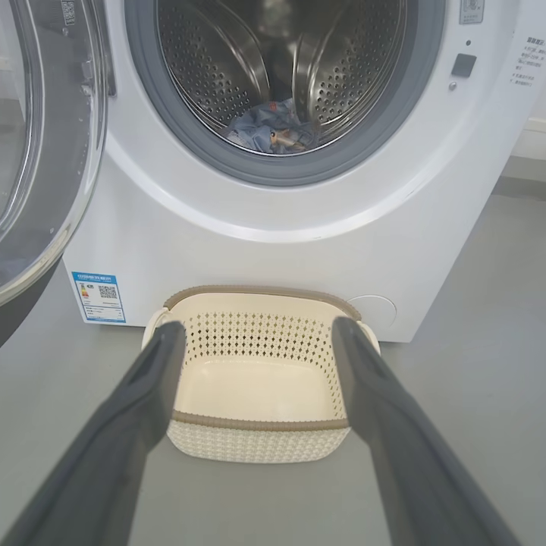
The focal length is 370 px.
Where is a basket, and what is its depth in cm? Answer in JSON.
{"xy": [270, 403], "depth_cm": 53.5}
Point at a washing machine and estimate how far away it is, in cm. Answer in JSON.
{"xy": [337, 214], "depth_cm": 48.6}
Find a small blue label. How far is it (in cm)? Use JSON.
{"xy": [98, 290], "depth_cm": 54.4}
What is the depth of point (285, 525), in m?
0.409
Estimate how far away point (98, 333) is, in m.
0.596
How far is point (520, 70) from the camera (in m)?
0.368
